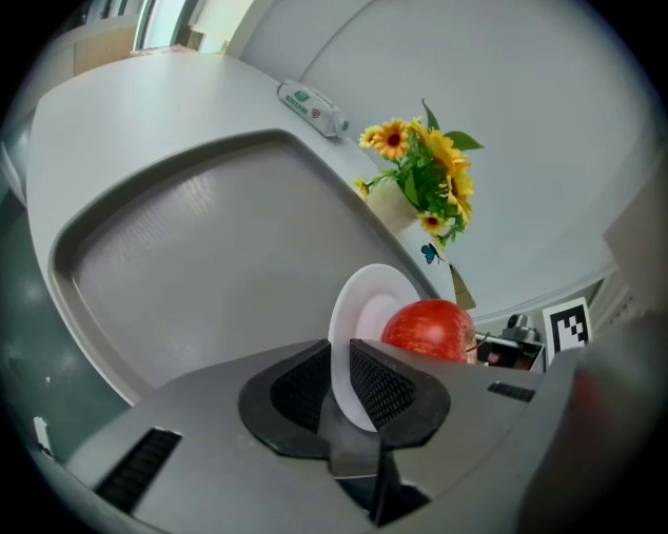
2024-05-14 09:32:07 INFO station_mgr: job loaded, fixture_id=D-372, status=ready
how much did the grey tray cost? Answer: Can't tell the tray's price from a photo.
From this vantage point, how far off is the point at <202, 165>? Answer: 10.0 centimeters
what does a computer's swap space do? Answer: It uses disk space as overflow when RAM runs short.
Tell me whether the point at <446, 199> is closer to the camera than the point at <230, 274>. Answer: nope
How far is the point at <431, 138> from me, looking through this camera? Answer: 13.1 centimeters
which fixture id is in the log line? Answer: D-372
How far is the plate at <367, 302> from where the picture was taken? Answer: 13.4 centimeters
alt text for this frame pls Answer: A gripper holds a white plate beside a red apple-like object, over a table with a large grey tray and yellow flowers.
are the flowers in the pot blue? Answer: No, they're yellow and orange.
